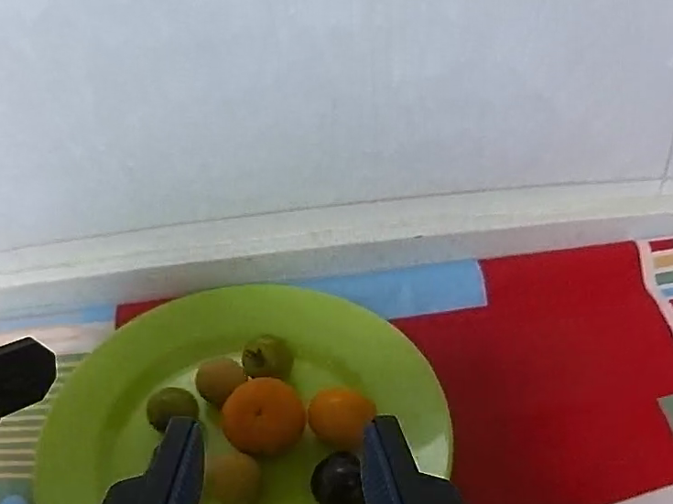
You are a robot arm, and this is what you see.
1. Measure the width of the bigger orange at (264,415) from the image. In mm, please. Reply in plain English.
Looks like 41 millimeters.
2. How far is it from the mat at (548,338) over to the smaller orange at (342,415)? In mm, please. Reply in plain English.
It's about 146 millimeters.
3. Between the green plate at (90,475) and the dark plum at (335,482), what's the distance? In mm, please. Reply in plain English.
Looks like 131 millimeters.
